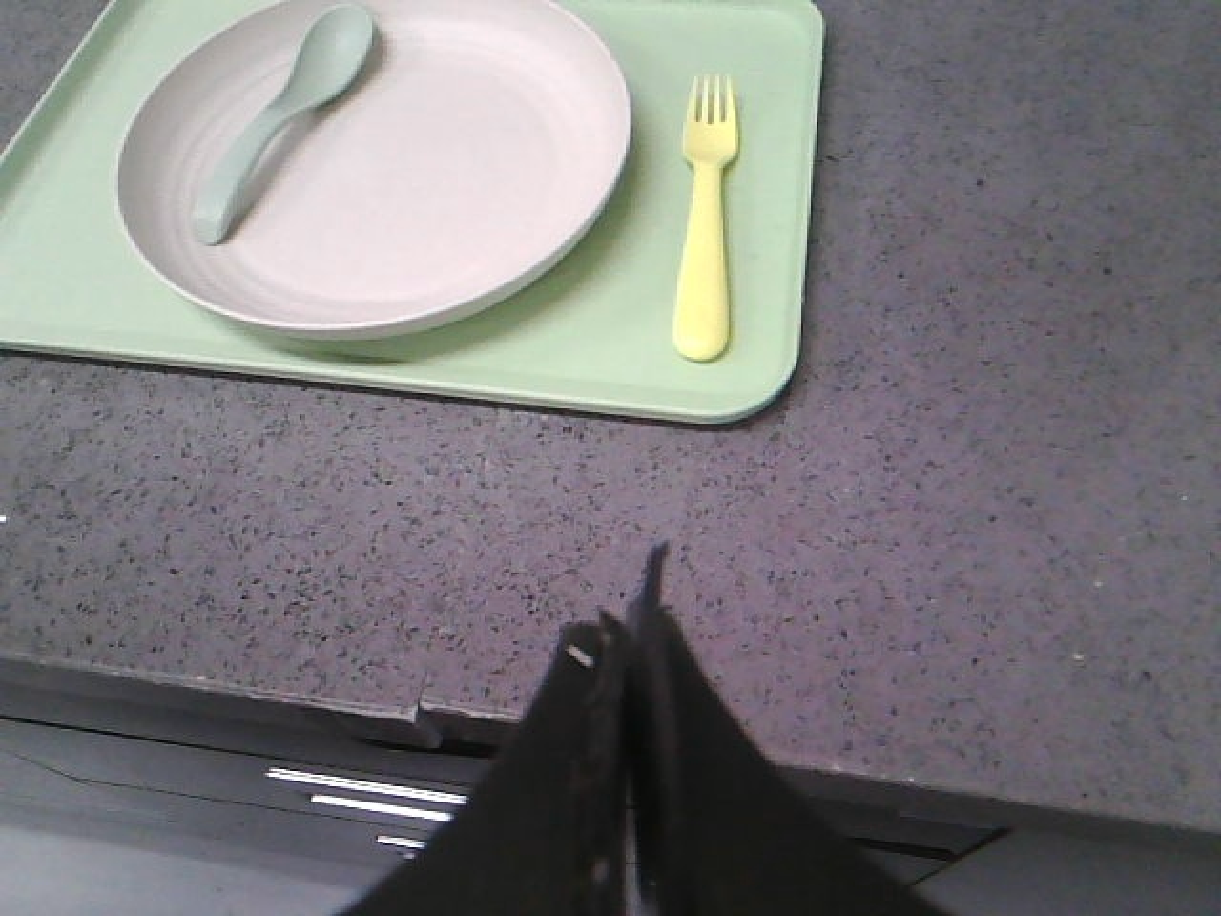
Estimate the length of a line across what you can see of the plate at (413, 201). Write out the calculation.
Actual size ≈ 21.9 cm
Opposite edges: (119, 168), (620, 168)
Size in the image = 620 - 119 = 501 px
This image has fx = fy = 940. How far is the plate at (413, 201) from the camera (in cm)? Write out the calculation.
Depth = focal length × actual size / size in the image = 940 × 21.9 / 501 = 41.1 cm
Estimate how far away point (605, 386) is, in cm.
36.8
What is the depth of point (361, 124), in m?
0.453
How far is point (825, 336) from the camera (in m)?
0.377
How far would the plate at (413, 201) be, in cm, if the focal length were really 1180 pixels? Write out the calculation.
Depth = focal length × actual size / size in the image = 1180 × 21.9 / 501 = 51.6 cm
